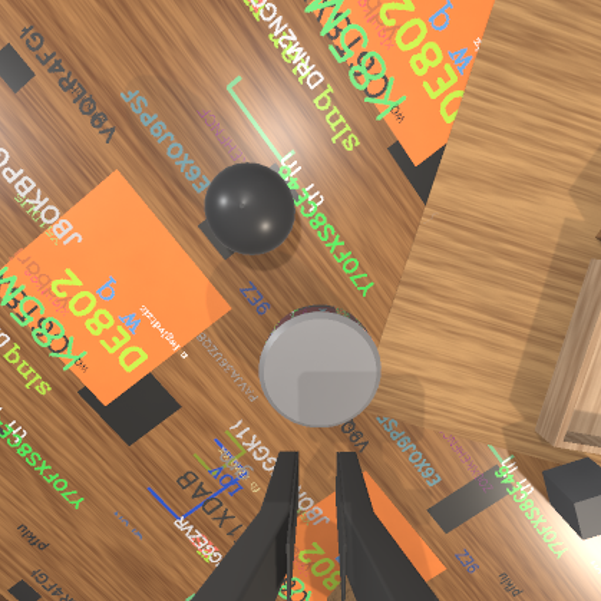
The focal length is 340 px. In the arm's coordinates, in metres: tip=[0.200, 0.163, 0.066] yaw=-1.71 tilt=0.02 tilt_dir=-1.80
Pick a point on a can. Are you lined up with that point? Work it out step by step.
Can: at (319, 366)
Spot straight below the gripper: (314, 360)
Error right in the image ≈ 0.003 m
Error up in the image ≈ -0.004 m
Image right, in the arm's axes = (cos(yaw), sin(yaw)) = (cos(-1.71), sin(-1.71)) = (-0.139, -0.990)
Image up, in the arm's axes = (-sin(yaw), cos(yaw)) = (0.990, -0.139)
Move = error right * image right + error up * image up = 0.003 * (-0.139, -0.990) + (-0.004) * (0.990, -0.139) = (-0.004, -0.002) m
Target = tip + move = (0.200, 0.163) + (-0.004, -0.002) = (0.196, 0.161) m
Length of the move = sqrt((-0.004)^2 + (-0.002)^2) = 0.004 m
Lined up (within 0.02 m)? 0.004 < 0.02, so yes
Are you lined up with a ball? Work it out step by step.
Ball: at (250, 208)
Spot straight below the gripper: (314, 360)
Error right in the image ≈ -0.037 m
Error up in the image ≈ 0.098 m
Image right, in the arm's axes = (cos(yaw), sin(yaw)) = (cos(-1.71), sin(-1.71)) = (-0.139, -0.990)
Image up, in the arm's axes = (-sin(yaw), cos(yaw)) = (0.990, -0.139)
Move = error right * image right + error up * image up = -0.037 * (-0.139, -0.990) + 0.098 * (0.990, -0.139) = (0.102, 0.023) m
Target = tip + move = (0.200, 0.163) + (0.102, 0.023) = (0.302, 0.186) m
Length of the move = sqrt(0.102^2 + 0.023^2) = 0.105 m
Lined up (within 0.02 m)? 0.105 >= 0.02, so no
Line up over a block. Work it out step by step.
Block: at (588, 498)
Spot straight below the gripper: (314, 360)
Error right in the image ≈ 0.204 m
Error up in the image ≈ -0.107 m
Image right, in the arm's axes = (cos(yaw), sin(yaw)) = (cos(-1.71), sin(-1.71)) = (-0.139, -0.990)
Image up, in the arm's axes = (-sin(yaw), cos(yaw)) = (0.990, -0.139)
Move = error right * image right + error up * image up = 0.204 * (-0.139, -0.990) + (-0.107) * (0.990, -0.139) = (-0.134, -0.187) m
Target = tip + move = (0.200, 0.163) + (-0.134, -0.187) = (0.066, -0.024) m
Length of the move = sqrt((-0.134)^2 + (-0.187)^2) = 0.230 m
Lined up already (within 0.02 m)? 0.230 >= 0.02, so no
